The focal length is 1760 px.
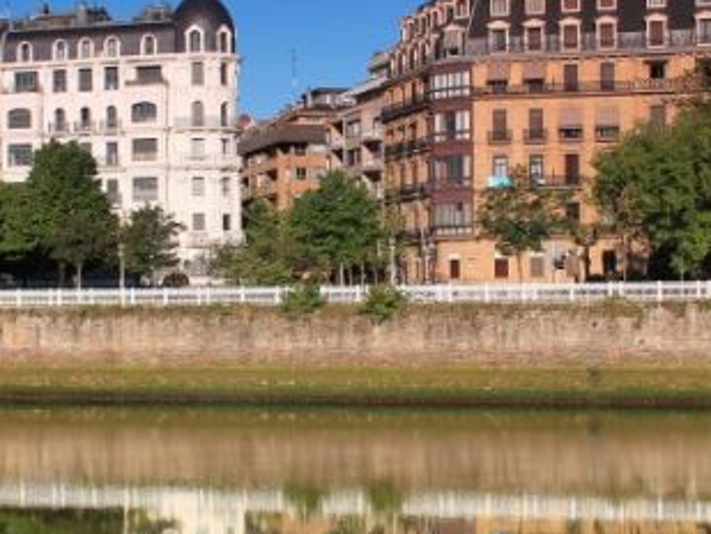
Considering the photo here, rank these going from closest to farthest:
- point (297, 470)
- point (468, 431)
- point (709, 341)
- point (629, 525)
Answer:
point (629, 525) < point (297, 470) < point (468, 431) < point (709, 341)

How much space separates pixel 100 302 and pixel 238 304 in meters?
6.37

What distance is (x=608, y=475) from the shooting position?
47.5 metres

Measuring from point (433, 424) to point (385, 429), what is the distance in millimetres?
2077

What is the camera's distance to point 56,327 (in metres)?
76.1

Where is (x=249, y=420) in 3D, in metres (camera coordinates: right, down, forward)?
(-3.85, 5.56, 63.84)

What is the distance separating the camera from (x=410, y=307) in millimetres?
73387

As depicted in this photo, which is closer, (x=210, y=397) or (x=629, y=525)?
(x=629, y=525)

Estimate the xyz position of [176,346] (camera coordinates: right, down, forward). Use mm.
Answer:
(-7631, 3372, 74689)

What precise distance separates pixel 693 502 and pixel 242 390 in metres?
31.2

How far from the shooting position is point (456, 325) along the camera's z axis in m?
72.3

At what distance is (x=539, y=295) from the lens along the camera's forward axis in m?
73.0

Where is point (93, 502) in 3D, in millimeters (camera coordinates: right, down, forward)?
(-6595, 5928, 43937)

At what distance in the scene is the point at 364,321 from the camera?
73227 millimetres

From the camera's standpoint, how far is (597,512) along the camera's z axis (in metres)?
41.7

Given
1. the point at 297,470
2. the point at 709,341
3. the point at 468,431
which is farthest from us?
the point at 709,341

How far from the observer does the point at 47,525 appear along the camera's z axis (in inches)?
1613

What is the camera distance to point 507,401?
68.2 meters

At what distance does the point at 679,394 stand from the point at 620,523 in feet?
92.5

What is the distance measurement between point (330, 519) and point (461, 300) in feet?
106

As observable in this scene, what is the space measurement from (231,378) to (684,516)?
111 ft

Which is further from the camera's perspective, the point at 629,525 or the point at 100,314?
the point at 100,314

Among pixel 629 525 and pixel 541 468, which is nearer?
pixel 629 525
